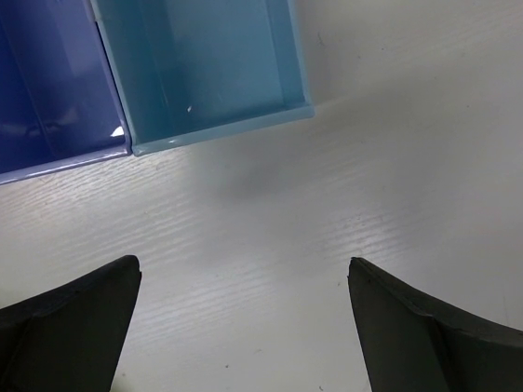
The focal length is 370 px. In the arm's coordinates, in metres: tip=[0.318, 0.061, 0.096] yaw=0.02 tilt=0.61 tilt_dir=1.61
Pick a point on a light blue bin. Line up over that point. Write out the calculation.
Light blue bin: at (203, 63)
Where the gripper would land: (250, 215)
Error right in the picture: about -0.026 m
Error up in the picture: about 0.089 m
Picture right, in the arm's axes = (cos(yaw), sin(yaw)) = (cos(0.02), sin(0.02)) = (1.000, 0.020)
Picture up, in the arm's axes = (-sin(yaw), cos(yaw)) = (-0.020, 1.000)
Move = error right * picture right + error up * picture up = -0.026 * (1.000, 0.020) + 0.089 * (-0.020, 1.000) = (-0.028, 0.088) m
Goal = tip + move = (0.318, 0.061) + (-0.028, 0.088) = (0.290, 0.149) m
Distance to move = sqrt((-0.028)^2 + 0.088^2) = 0.092 m
Lined up before moving (within 0.02 m)? 0.092 >= 0.02, so no
